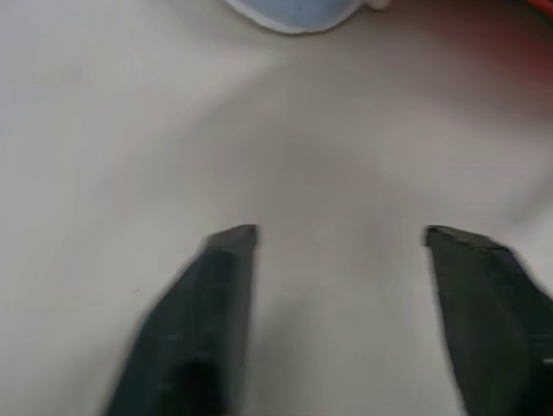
1. Say the depth of pixel (154, 309). Answer in a sentence.
The z-distance from the camera to pixel (154, 309) is 74 millimetres.
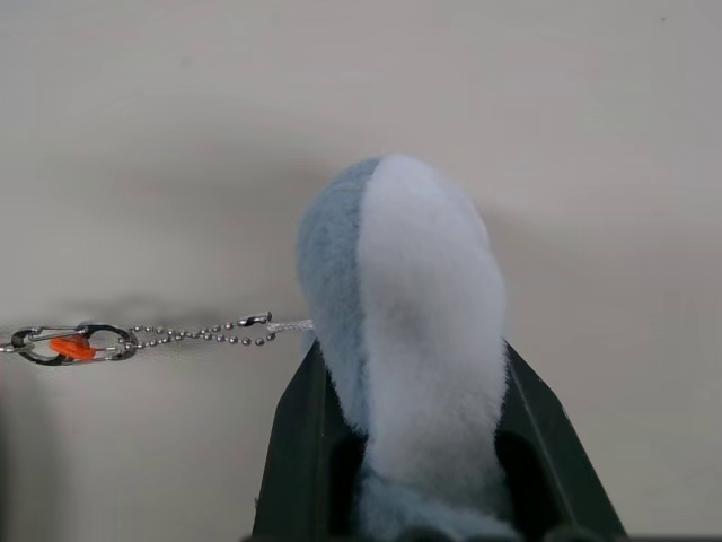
2. Say the depth of pixel (482, 421). Answer in a sentence.
The z-distance from the camera to pixel (482, 421) is 62 millimetres.
